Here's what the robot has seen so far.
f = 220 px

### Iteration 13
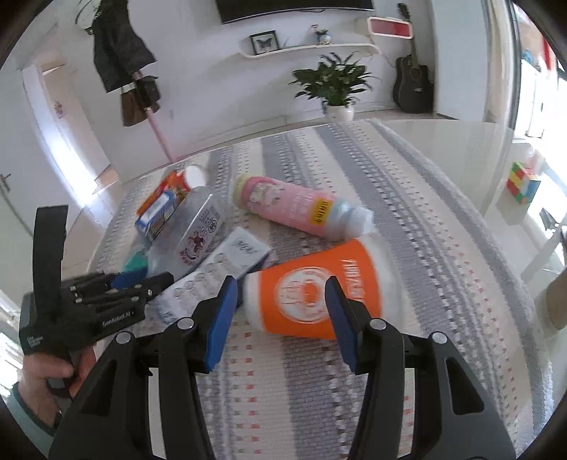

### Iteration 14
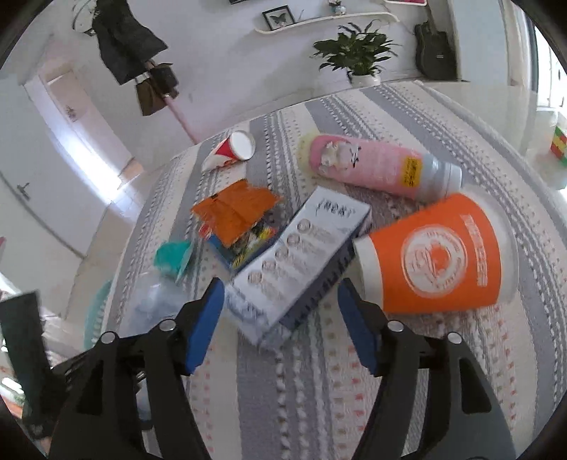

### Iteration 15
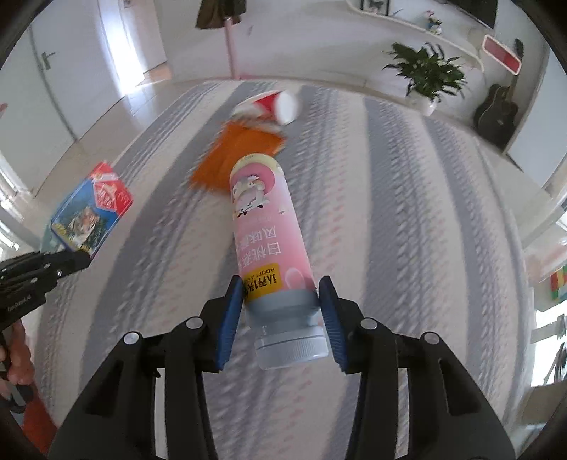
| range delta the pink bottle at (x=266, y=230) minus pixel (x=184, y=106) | -21.0 centimeters |
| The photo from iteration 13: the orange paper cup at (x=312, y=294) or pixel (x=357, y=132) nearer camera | The orange paper cup at (x=312, y=294) |
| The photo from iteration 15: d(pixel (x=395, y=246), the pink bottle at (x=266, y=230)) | 13.7 centimeters |
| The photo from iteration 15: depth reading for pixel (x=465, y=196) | 22.7 centimeters |
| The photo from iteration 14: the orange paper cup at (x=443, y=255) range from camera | 10.9 centimeters |
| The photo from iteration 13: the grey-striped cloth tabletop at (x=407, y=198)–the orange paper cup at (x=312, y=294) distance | 20.7 centimeters |
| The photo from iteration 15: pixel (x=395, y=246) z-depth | 19.3 centimeters |
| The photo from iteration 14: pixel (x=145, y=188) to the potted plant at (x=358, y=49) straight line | 183.7 centimeters |
